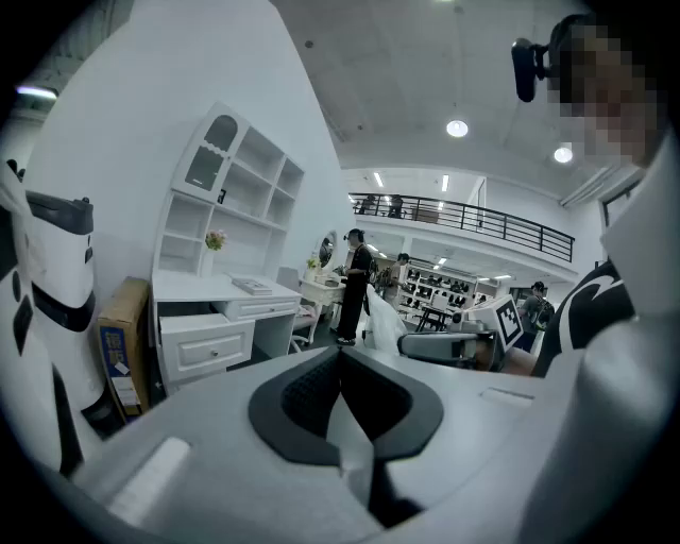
Prompt: Of the surface at (442, 274) and the open drawer at (207, 318), which is a longer way from the camera?
Response: the surface at (442, 274)

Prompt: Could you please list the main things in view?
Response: White desk with shelves, flowers, cardboard box, chair, people, railing, ceiling lights, gripper

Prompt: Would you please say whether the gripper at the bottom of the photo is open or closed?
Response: It looks closed, with the tips together.

Prompt: Can you estimate how far the surface at (352, 340) is from the open drawer at (207, 318)? (Unit: centimeters)
Response: ~230 cm

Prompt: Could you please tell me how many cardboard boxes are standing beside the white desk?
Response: There is one cardboard box beside the desk.

